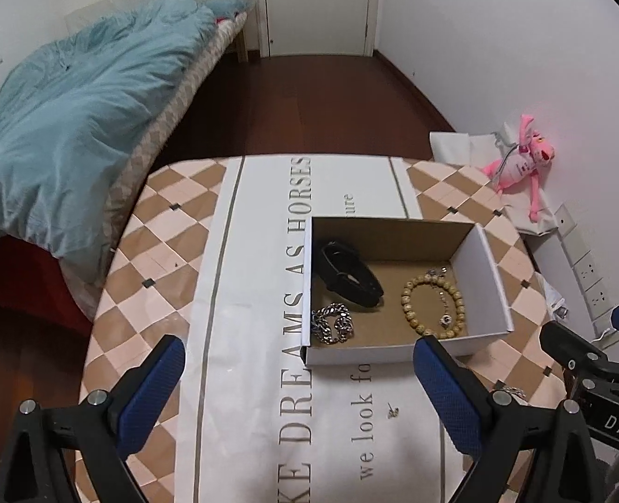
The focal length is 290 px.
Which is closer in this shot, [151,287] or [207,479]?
[207,479]

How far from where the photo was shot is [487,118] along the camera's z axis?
0.894 metres

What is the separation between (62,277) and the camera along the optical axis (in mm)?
326

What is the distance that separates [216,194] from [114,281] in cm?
17.7

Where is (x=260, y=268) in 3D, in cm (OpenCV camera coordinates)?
(-5.3, 1.9, 30.4)

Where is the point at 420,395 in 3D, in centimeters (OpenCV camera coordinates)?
(10.5, 13.4, 23.0)

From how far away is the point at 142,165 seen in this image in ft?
1.522

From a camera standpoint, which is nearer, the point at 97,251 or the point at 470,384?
the point at 470,384

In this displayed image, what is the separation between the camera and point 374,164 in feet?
1.344

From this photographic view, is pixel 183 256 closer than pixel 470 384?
No

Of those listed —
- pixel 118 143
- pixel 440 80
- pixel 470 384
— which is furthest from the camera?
pixel 440 80

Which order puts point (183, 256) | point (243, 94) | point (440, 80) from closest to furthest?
point (183, 256) < point (440, 80) < point (243, 94)

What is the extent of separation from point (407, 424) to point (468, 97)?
128.8 centimetres

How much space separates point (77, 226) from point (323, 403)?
358 mm

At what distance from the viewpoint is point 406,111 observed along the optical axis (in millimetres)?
1395

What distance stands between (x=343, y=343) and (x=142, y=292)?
0.738 ft

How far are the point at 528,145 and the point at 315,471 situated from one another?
93.7 centimetres

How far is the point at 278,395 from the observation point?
0.231 m

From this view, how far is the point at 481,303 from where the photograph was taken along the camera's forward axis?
0.795 ft

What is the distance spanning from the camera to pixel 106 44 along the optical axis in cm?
92.5

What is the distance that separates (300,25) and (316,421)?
2.403 metres

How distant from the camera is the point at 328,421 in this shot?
21.8 centimetres

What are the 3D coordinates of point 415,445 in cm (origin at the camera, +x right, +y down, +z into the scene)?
(9.9, 17.5, 20.2)
